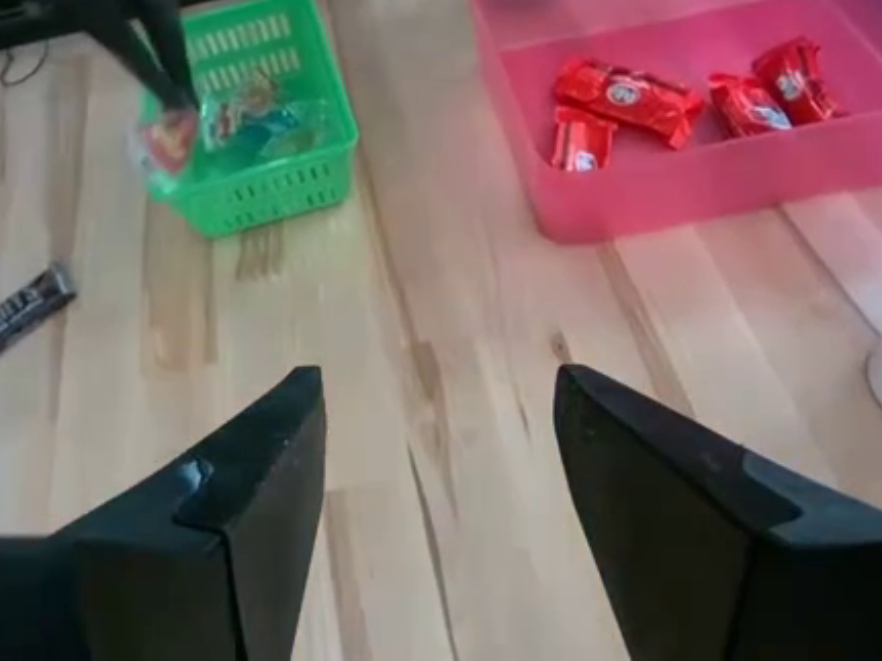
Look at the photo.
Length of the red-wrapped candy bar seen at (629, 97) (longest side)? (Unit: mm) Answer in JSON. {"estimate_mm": 84}
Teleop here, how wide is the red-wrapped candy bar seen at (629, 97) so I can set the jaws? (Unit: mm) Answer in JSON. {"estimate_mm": 32}
